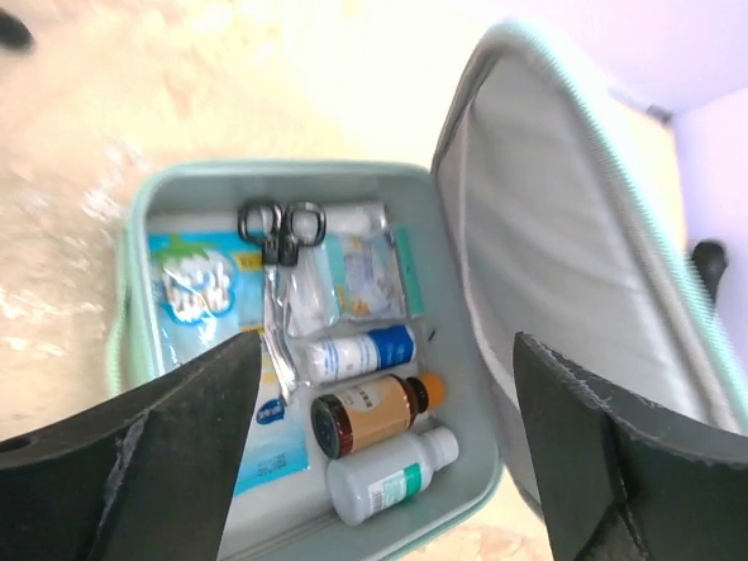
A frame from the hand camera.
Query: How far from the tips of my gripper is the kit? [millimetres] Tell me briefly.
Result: Measured from the fingertips, the kit is 244 mm away.
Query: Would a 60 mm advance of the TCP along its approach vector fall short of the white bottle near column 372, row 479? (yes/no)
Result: No.
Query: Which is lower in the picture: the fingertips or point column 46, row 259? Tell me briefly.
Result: The fingertips are lower in the picture.
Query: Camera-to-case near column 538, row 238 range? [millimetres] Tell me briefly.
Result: The depth at the case is 209 mm.
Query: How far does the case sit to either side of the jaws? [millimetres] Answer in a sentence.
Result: Measured left/right from the fingertips, the case sits 62 mm to the right.
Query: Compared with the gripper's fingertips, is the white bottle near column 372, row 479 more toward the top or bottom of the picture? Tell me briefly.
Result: The white bottle near column 372, row 479 is closer to the bottom edge than the gripper's fingertips.
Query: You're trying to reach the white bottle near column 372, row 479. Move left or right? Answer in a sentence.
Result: The lateral correction needed for the white bottle near column 372, row 479 is to the left.
